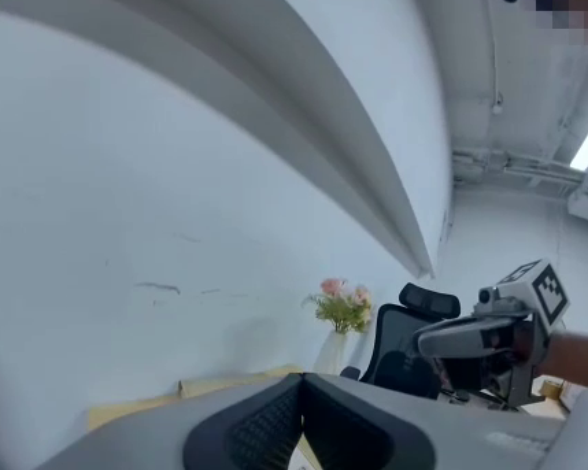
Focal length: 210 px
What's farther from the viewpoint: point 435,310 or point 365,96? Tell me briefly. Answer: Looks like point 435,310.
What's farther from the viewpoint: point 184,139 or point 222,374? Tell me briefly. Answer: Looks like point 222,374.
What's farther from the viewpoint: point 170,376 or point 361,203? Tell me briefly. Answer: Looks like point 361,203.
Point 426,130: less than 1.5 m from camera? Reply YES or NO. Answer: YES.
